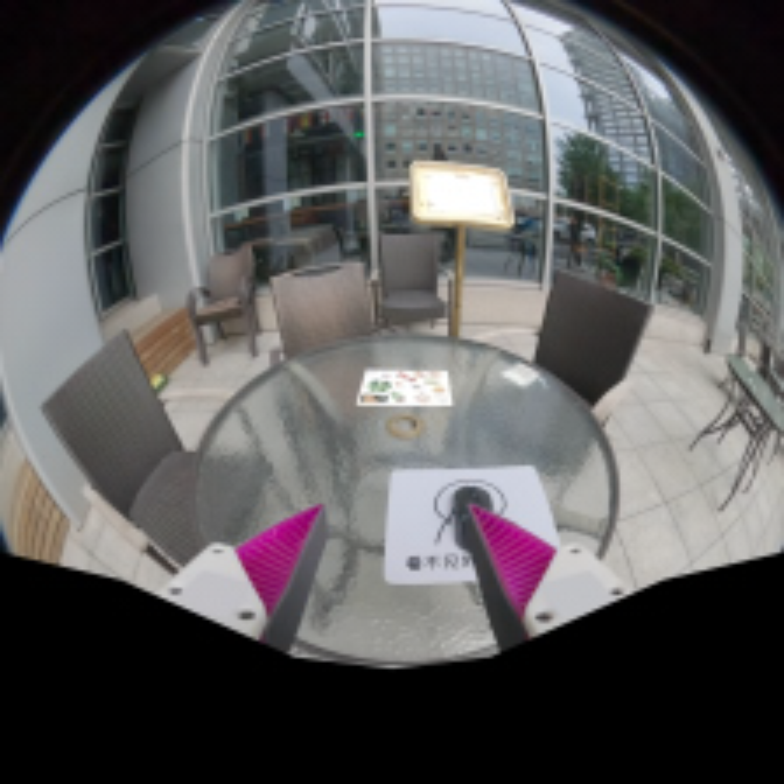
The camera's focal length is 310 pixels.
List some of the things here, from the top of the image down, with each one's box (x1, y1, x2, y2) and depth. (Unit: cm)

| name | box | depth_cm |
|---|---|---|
| gold sign stand | [410, 161, 514, 336] | 106.8 |
| brown wicker chair | [378, 234, 452, 326] | 263.0 |
| brown wicker chair | [186, 245, 259, 364] | 268.6 |
| brown wicker chair | [270, 262, 374, 357] | 148.7 |
| brown wicker chair | [536, 270, 651, 424] | 113.7 |
| wooden bench | [133, 308, 196, 374] | 237.4 |
| black metal table | [196, 336, 620, 665] | 61.3 |

